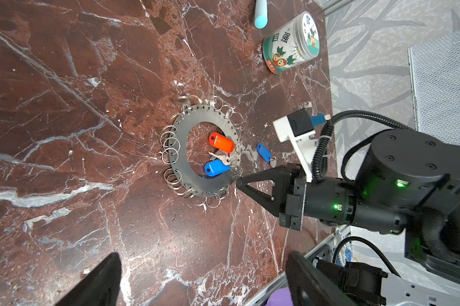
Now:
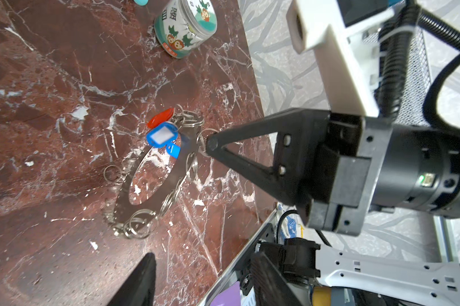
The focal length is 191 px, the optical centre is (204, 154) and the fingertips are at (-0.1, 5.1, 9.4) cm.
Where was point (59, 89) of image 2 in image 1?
[202, 85]
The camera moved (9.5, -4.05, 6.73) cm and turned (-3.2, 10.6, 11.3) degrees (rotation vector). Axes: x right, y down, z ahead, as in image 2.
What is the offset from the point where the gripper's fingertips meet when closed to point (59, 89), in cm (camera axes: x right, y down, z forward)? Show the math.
Match in image 1: (202, 85)
Lens distortion: small
Without the rotation = (202, 85) rotated by (3.2, -10.6, -11.3) degrees = (151, 76)
Parallax in x = 151 - 59 = 92 px
Pixels from centre = 151 - 204 = -53 px
Depth = (focal length * move right - pixels from centre * move ahead) / parallax = (191 * 9.5 - (-53) * 6.73) / 92 = (1814.5 - (-356.69)) / 92 = 2171.19 / 92 = 23.6 cm
Right of the camera: about -18.0 cm
Down from the camera: about -7.6 cm
From the fingertips = (right, down, depth) - fingertips = (-18.0, -7.6, 23.6) - (-0.1, 5.1, 9.4) = (-17.9, -12.7, 14.2) cm
Between the fingers? no
